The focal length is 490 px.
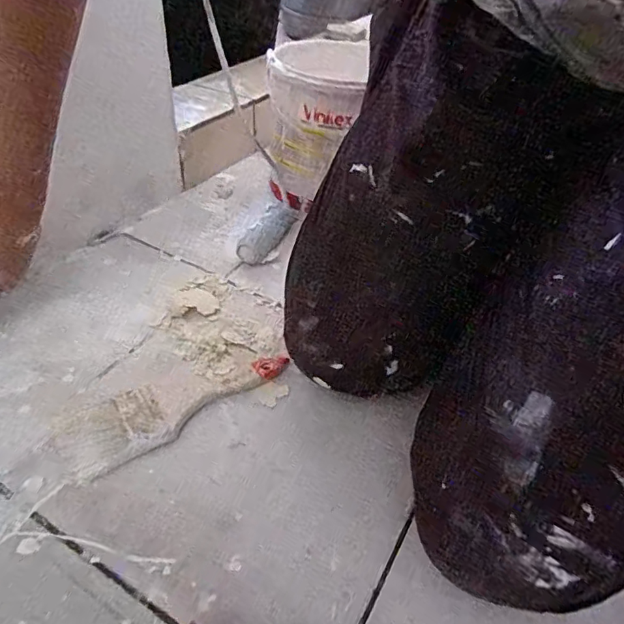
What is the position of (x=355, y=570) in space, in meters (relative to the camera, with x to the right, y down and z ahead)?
(0.031, 0.185, 0.350)

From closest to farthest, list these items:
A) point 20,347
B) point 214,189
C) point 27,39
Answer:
point 27,39 → point 20,347 → point 214,189

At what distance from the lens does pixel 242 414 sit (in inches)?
17.10

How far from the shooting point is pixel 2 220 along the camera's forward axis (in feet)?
1.406

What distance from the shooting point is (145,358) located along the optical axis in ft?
1.575

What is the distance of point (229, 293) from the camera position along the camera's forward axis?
55.9 centimetres

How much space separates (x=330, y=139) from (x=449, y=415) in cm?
40.2

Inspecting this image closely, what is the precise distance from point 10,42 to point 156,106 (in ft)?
0.891

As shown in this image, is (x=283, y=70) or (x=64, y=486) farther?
(x=283, y=70)

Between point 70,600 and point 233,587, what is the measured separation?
0.106 m

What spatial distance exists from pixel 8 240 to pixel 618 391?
0.480m

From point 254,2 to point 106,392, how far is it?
78.5cm

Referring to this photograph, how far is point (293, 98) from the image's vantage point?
59.3 centimetres

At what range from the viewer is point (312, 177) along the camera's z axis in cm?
64.4

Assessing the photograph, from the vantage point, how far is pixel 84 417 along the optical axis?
0.417 m

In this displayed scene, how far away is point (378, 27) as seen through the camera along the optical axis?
1.405 ft

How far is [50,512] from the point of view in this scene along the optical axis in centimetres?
36.2

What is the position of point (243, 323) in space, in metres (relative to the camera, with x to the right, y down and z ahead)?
(-0.073, 0.012, 0.522)

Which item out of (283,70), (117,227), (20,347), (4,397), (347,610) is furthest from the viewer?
(117,227)

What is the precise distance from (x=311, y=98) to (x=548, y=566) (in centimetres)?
52.2

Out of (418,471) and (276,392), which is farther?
(276,392)

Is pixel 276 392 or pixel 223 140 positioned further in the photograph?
pixel 223 140

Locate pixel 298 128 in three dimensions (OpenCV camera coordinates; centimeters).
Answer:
(-1.7, -22.8, 61.3)
